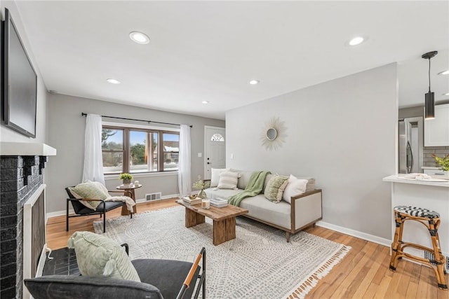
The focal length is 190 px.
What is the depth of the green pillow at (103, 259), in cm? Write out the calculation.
Endpoints: (69, 238), (139, 281)
Real size ≈ 38.9 cm
Size in the image = sqrt((139 - 69)^2 + (281 - 238)^2) = 82 px
Distance = focal length * real size / size in the image = 190 * 38.9 / 82 = 90.1 cm
